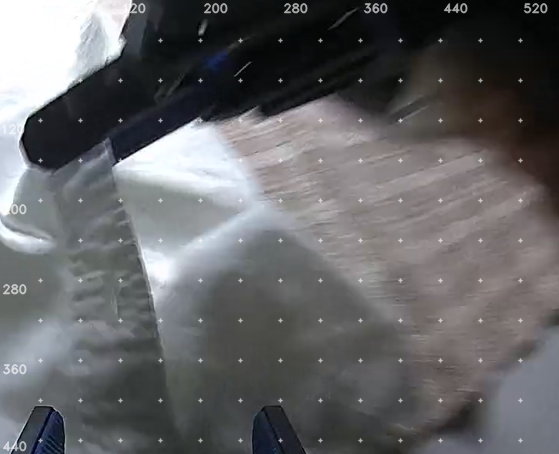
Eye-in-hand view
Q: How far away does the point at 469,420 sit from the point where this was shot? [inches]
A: 7.0
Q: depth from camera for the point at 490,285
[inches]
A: 9.1
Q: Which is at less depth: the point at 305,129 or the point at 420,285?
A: point at 420,285
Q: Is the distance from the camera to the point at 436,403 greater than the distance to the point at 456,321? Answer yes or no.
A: No.
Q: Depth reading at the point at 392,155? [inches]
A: 10.3
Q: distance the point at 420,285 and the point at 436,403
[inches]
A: 2.2
